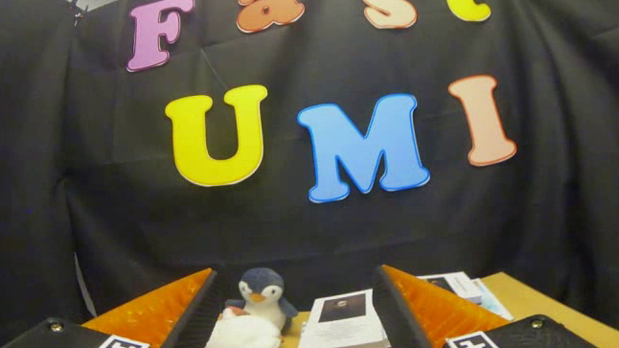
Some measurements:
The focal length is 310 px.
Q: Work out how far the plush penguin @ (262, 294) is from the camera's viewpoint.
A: 65.3 centimetres
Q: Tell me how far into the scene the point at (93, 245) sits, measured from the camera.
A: 90.1 centimetres
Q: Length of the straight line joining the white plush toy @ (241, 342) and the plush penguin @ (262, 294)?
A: 14.7 centimetres
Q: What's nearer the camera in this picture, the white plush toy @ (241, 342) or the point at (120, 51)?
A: The white plush toy @ (241, 342)
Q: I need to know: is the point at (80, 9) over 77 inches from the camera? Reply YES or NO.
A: NO
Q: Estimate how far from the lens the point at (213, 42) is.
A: 92.9 centimetres
